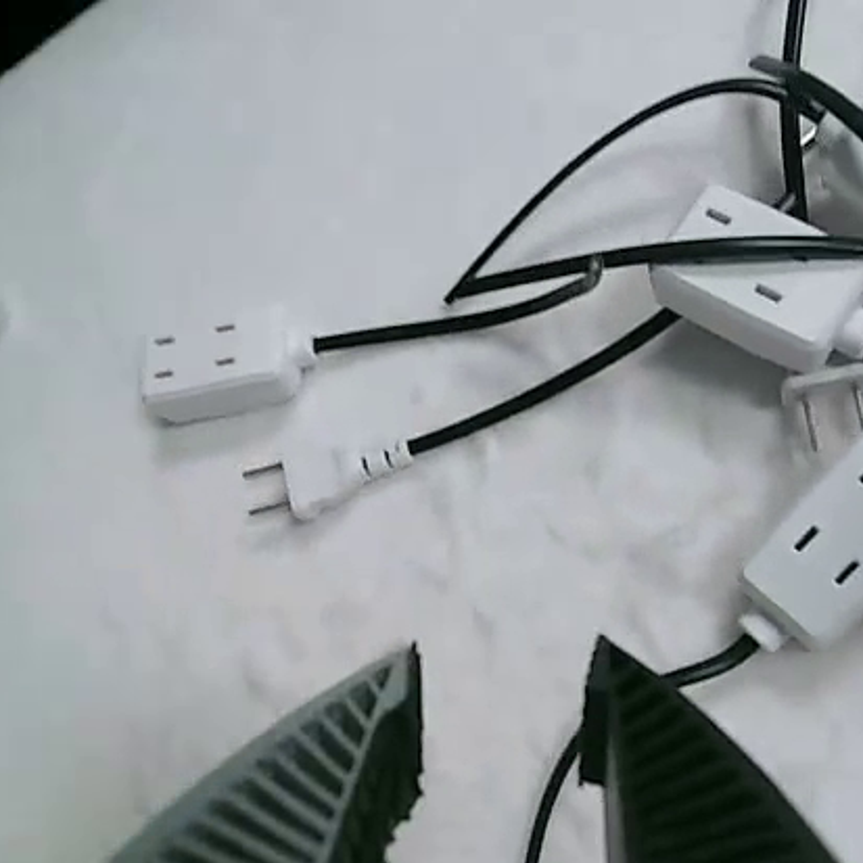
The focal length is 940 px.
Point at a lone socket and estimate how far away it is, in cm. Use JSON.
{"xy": [228, 366], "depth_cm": 29.4}
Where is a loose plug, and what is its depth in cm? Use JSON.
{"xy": [312, 481], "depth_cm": 28.5}
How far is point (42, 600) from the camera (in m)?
0.32
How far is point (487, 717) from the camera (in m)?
0.26
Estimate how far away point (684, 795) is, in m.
0.10
